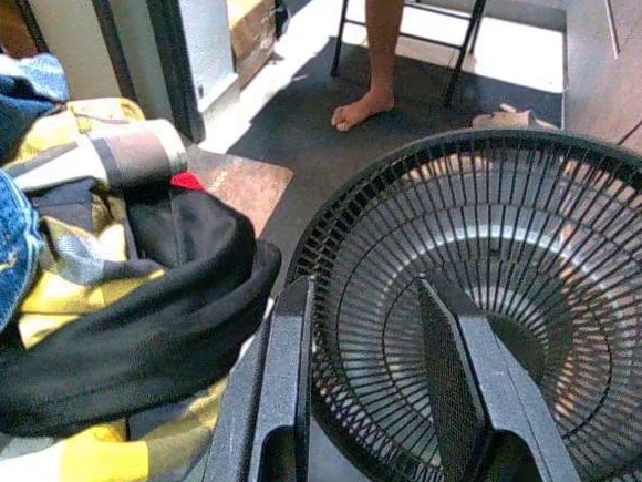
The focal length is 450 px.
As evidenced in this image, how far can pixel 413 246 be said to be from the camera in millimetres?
350

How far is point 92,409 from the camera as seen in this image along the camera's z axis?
0.634 ft

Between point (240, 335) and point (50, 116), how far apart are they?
0.220m

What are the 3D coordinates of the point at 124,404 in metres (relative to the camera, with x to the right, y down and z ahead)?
(-0.086, 0.072, 0.199)

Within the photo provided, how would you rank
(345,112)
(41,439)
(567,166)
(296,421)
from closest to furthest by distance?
(296,421) → (41,439) → (567,166) → (345,112)

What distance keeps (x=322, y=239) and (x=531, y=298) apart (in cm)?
16.6

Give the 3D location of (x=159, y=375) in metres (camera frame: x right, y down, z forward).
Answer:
(-0.074, 0.062, 0.210)

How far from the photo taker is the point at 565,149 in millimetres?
307

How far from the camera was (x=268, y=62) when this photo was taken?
1.307 m

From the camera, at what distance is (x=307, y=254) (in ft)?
1.132

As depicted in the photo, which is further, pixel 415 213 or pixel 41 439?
pixel 415 213

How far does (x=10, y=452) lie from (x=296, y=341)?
0.588 feet

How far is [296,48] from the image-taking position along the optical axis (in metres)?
1.371

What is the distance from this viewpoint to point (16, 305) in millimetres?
198

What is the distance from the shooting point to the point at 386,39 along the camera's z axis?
3.558ft

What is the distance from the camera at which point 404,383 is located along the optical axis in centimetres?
36.0

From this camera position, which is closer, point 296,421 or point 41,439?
point 296,421

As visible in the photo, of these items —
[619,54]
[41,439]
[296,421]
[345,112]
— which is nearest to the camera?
[296,421]

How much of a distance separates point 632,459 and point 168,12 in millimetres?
989

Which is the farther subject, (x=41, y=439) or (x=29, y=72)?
(x=29, y=72)

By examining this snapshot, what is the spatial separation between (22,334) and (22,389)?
0.024 m

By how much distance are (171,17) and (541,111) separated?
3.197ft

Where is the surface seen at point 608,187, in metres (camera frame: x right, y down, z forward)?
(0.200, -0.037, 0.308)
